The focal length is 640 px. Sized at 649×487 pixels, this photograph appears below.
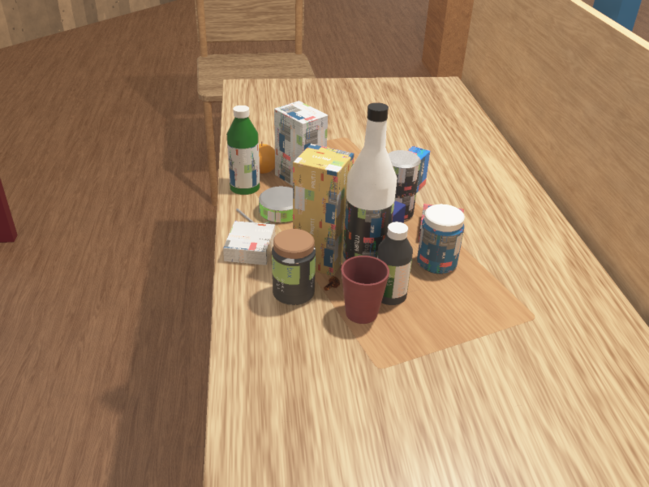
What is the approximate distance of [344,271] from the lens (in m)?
0.961

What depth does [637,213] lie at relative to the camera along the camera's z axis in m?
1.037

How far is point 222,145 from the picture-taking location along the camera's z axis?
1.451 meters

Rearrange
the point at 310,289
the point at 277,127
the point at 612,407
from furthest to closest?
the point at 277,127 → the point at 310,289 → the point at 612,407

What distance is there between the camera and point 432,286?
1058 mm

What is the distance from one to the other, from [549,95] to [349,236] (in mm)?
608

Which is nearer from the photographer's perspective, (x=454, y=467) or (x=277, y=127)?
(x=454, y=467)

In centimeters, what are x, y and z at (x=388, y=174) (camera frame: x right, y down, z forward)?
(9.5, -10.3, 94.8)

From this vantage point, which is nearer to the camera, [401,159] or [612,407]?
[612,407]

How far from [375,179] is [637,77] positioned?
0.468 meters

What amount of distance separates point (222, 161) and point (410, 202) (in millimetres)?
441

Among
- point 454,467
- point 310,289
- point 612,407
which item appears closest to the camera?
point 454,467

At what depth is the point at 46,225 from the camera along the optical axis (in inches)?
92.45

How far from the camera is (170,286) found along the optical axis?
208.2 centimetres

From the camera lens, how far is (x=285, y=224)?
1.196 meters

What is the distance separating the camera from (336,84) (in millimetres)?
1773

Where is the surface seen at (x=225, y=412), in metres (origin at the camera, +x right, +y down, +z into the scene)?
(-0.129, 0.221, 0.832)

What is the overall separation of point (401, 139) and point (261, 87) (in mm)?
462

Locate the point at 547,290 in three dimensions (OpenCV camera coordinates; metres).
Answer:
(0.371, 0.078, 1.061)

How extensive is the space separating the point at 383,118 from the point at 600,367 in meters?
0.477

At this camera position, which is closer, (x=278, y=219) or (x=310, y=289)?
(x=310, y=289)

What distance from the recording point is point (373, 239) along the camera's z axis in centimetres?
99.7

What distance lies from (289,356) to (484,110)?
41.22 inches
